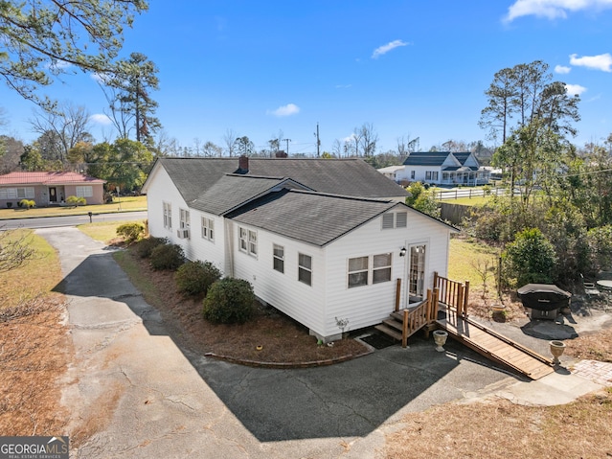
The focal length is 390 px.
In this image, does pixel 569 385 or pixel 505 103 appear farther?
pixel 505 103

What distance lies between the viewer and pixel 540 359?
31.1 feet

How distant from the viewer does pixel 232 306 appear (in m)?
11.6

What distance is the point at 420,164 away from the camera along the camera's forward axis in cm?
6916

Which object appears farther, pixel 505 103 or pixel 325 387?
pixel 505 103

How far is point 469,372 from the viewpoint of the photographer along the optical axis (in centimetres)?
913

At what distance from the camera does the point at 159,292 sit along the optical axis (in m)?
15.2

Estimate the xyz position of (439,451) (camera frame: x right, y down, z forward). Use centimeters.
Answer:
(215, 359, 626)

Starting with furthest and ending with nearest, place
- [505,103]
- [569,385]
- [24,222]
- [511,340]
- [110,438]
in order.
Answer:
[505,103] > [24,222] > [511,340] > [569,385] > [110,438]

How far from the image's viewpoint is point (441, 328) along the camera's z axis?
1110 centimetres

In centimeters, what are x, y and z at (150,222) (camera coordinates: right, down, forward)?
(-989, -43, 2471)

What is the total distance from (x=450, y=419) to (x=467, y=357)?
10.0 ft

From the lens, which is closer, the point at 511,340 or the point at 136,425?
the point at 136,425

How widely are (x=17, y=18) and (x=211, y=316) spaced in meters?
8.49

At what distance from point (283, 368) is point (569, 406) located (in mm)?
5943

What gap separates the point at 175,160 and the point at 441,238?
1505 centimetres

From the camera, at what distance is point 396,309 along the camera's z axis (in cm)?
1154

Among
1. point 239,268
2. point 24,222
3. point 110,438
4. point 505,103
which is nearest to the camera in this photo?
point 110,438

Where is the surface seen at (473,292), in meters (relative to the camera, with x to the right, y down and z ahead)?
(6.46, 2.44, 14.95)

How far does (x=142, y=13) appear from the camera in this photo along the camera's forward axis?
956 cm

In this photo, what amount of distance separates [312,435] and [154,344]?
229 inches

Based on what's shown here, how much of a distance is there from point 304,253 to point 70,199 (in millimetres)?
42152

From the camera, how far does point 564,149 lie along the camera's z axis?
2205 cm
